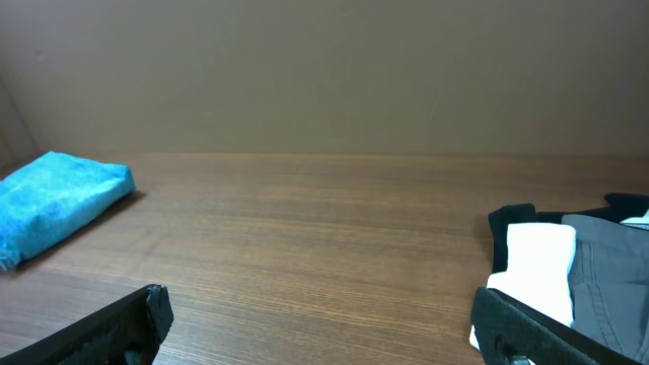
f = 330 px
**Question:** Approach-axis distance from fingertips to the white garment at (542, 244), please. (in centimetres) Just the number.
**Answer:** 18.4

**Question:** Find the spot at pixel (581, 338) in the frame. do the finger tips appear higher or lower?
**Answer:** higher

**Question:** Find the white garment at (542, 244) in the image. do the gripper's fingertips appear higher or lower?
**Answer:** lower

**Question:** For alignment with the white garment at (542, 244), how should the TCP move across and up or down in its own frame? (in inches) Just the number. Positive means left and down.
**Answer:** (-8.1, 4.3)

